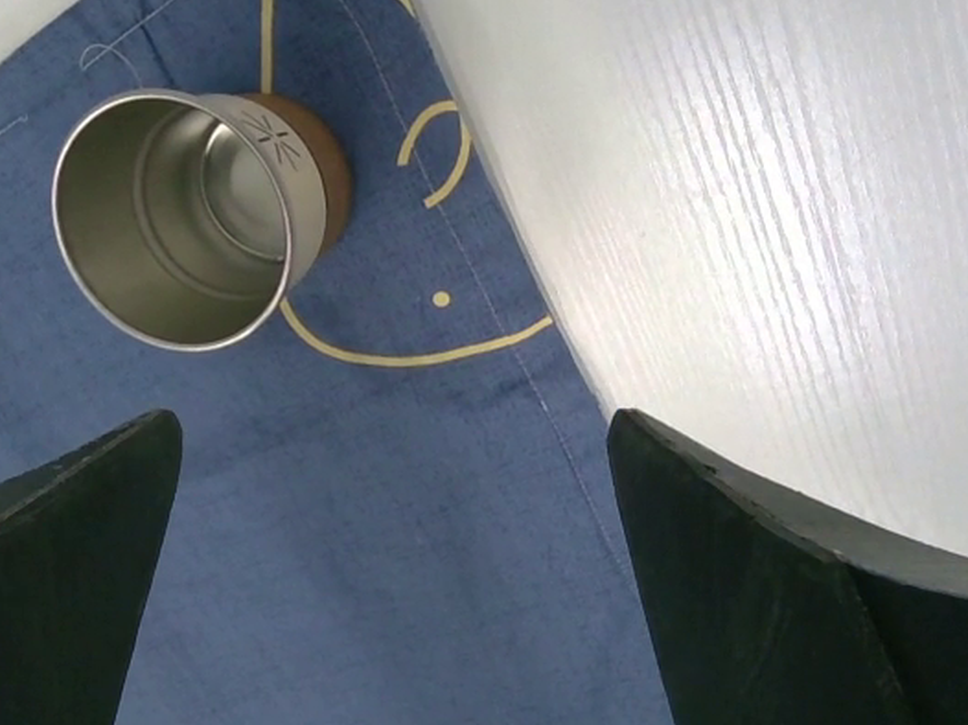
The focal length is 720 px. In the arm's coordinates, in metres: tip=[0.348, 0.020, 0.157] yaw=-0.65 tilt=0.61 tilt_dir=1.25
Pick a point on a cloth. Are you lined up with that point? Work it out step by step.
Cloth: at (396, 569)
Spot straight below the gripper: (475, 271)
Error right in the image ≈ -0.031 m
Error up in the image ≈ -0.144 m
Image right, in the arm's axes = (cos(yaw), sin(yaw)) = (cos(-0.65), sin(-0.65)) = (0.796, -0.605)
Image up, in the arm's axes = (-sin(yaw), cos(yaw)) = (0.605, 0.796)
Move = error right · image right + error up · image up = -0.031 · (0.796, -0.605) + (-0.144) · (0.605, 0.796) = (-0.112, -0.096) m
Target = tip + move = (0.348, 0.020) + (-0.112, -0.096) = (0.236, -0.076) m
Distance to move = √((-0.112)² + (-0.096)²) = 0.148 m
Lined up (within 0.02 m)? 0.148 ≥ 0.02, so no
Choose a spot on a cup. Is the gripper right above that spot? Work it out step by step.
Cup: at (195, 205)
Spot straight below the gripper: (475, 271)
Error right in the image ≈ -0.108 m
Error up in the image ≈ 0.023 m
Image right, in the arm's axes = (cos(yaw), sin(yaw)) = (cos(-0.65), sin(-0.65)) = (0.796, -0.605)
Image up, in the arm's axes = (-sin(yaw), cos(yaw)) = (0.605, 0.796)
Move = error right · image right + error up · image up = -0.108 · (0.796, -0.605) + 0.023 · (0.605, 0.796) = (-0.072, 0.084) m
Target = tip + move = (0.348, 0.020) + (-0.072, 0.084) = (0.276, 0.104) m
Distance to move = √((-0.072)² + 0.084²) = 0.111 m
Lined up (within 0.02 m)? 0.111 ≥ 0.02, so no
